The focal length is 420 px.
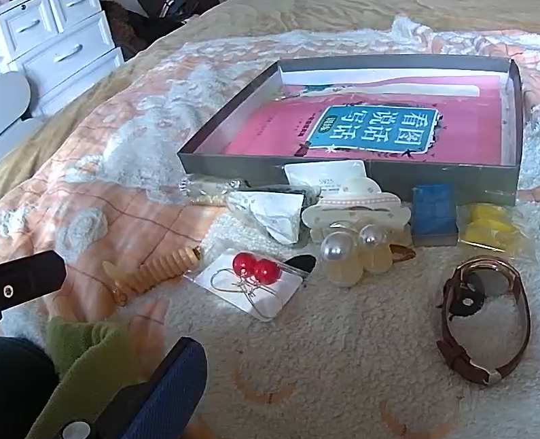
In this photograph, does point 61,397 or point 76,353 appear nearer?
point 61,397

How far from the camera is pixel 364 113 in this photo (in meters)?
0.425

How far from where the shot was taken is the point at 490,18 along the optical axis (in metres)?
0.661

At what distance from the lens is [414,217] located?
0.871 ft

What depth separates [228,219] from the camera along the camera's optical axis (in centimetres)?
35.1

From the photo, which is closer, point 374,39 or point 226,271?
point 226,271

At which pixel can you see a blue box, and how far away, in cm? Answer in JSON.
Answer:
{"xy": [433, 211], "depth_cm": 26.2}

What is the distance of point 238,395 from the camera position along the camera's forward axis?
22.4cm

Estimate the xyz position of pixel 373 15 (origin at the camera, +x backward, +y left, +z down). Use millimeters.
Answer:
(-782, -197, -429)

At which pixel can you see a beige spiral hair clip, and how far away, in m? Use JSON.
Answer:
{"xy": [153, 274], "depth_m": 0.313}

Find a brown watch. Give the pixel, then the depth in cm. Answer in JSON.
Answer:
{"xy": [483, 318], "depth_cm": 21.0}

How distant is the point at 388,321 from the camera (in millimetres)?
228

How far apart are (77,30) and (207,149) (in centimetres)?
153.3

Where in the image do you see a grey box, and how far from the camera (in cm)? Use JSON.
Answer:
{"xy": [452, 177], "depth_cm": 27.6}

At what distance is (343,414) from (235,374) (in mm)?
68

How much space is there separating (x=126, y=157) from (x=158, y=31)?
5.464ft

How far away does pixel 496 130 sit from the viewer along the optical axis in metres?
0.353

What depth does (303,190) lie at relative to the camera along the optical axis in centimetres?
31.2

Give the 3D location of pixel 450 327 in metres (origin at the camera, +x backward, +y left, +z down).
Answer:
(-0.212, -0.099, 0.062)

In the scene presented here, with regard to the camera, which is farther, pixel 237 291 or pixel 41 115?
pixel 41 115

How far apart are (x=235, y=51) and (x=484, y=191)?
0.619 m

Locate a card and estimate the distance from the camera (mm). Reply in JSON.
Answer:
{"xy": [255, 270], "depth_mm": 269}
